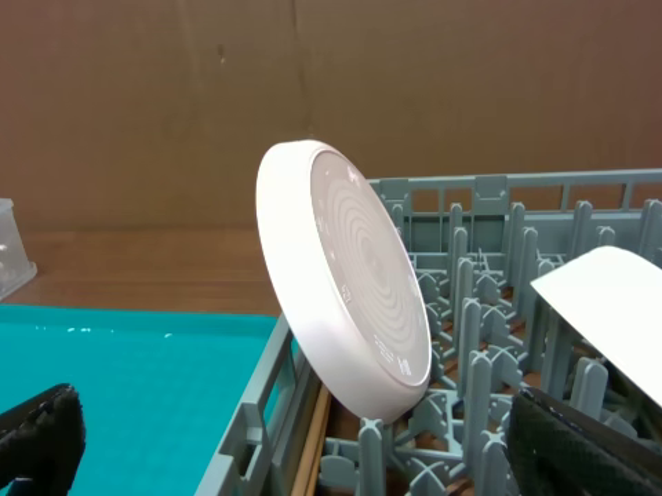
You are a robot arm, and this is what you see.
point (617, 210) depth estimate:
441 mm
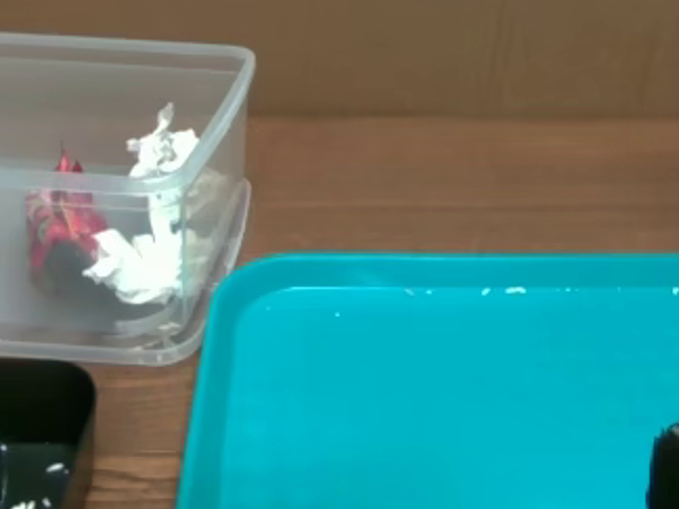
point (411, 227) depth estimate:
459 mm
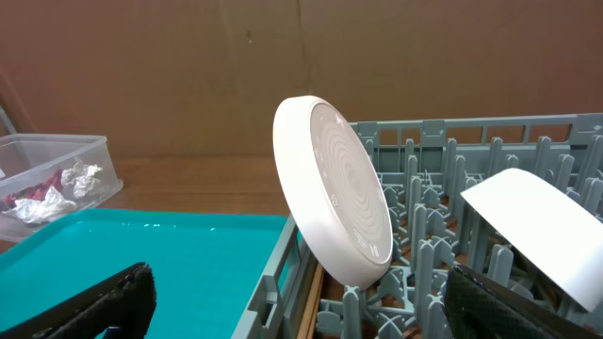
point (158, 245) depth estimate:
423 mm
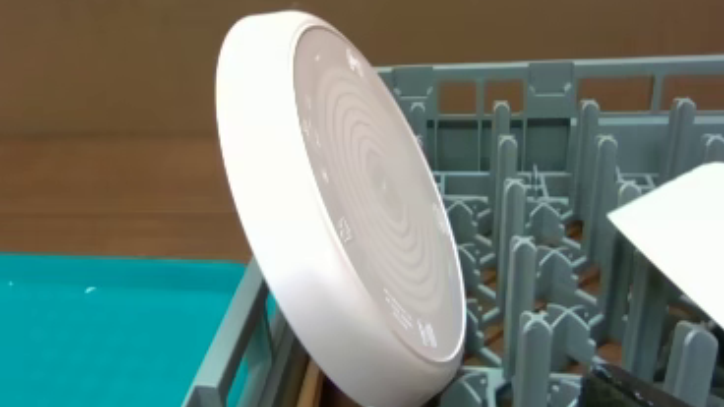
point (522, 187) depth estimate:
333 mm
